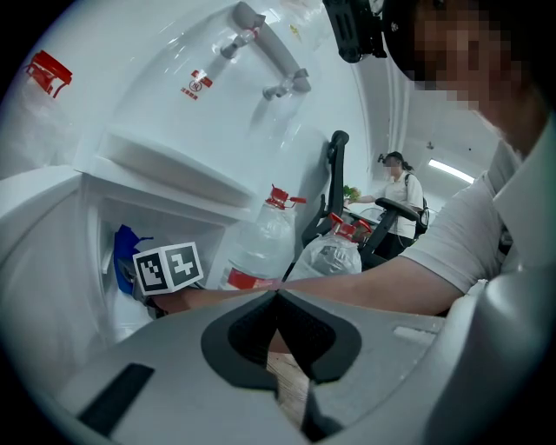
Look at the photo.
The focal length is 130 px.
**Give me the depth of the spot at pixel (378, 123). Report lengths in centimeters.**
180.0cm

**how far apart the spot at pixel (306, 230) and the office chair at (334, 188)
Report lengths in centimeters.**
31.5cm

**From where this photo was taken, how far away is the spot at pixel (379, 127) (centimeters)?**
186.6cm

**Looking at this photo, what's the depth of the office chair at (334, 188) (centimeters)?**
71.0cm

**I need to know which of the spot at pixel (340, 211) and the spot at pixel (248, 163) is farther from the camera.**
the spot at pixel (340, 211)

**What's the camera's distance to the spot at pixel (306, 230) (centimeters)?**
82.7cm

